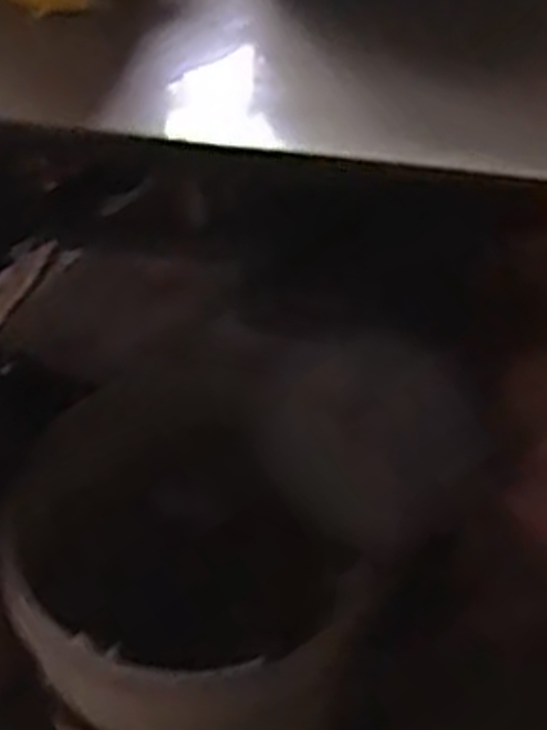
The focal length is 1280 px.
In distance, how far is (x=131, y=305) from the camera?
53.05 inches

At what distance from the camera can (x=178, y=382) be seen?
1294 millimetres

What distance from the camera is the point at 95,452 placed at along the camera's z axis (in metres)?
1.301

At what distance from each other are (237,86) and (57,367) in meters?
0.462

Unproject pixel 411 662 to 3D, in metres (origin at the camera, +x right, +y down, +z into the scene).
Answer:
(0.144, 0.315, 1.447)

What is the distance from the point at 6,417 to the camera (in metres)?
1.353

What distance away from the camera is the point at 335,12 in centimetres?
114.3

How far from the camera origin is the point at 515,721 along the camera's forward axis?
55.52 inches

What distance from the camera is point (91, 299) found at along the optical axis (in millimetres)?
1355

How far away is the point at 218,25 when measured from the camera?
3.564ft

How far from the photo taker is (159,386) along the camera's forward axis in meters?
1.289

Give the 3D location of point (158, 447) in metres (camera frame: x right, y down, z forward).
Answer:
(-0.119, 0.083, 1.326)

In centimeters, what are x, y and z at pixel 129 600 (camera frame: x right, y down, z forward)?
(-15.4, 24.8, 139.3)
